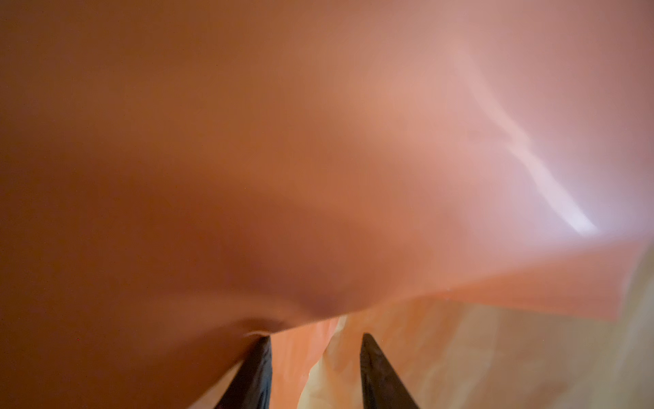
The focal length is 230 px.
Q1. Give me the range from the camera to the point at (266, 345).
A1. 3.3 in

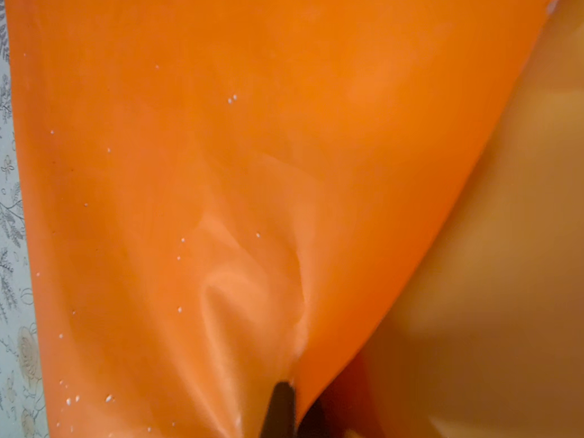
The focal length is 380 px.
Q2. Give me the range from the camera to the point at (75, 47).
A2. 5.3 in

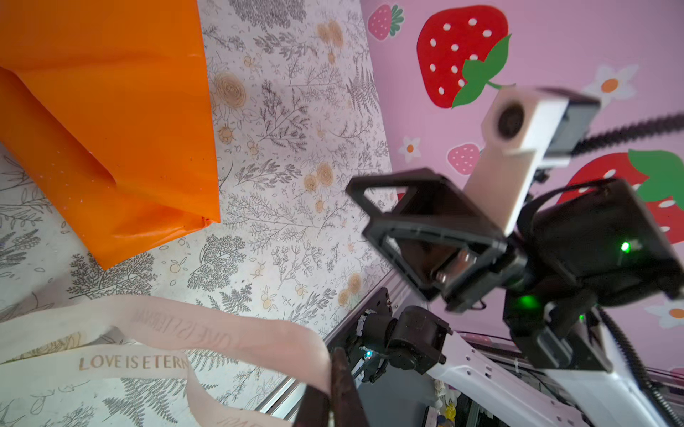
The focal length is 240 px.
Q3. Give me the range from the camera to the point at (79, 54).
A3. 7.0 in

